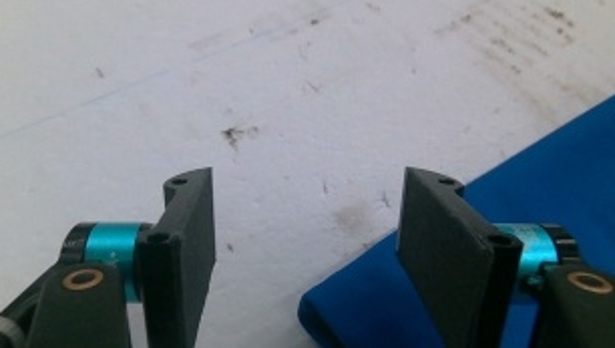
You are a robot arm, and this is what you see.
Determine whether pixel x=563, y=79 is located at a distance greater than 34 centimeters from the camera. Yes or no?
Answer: No
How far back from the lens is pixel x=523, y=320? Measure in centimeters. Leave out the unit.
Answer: 12
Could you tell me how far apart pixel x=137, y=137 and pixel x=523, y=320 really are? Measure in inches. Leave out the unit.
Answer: 5
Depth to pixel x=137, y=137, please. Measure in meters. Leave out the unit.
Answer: 0.15
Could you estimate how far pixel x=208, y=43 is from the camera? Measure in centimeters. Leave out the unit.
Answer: 18
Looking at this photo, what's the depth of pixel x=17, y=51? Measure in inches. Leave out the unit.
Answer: 6
